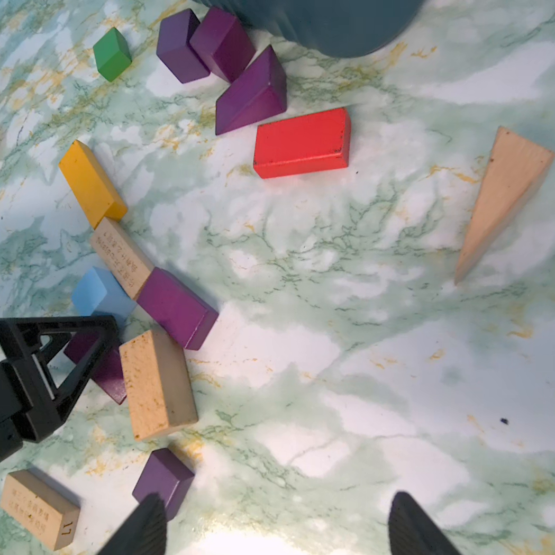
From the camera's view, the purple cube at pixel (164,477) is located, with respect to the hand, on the left.
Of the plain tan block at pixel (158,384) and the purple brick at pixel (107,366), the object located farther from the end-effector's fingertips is the purple brick.
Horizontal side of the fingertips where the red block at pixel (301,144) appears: right
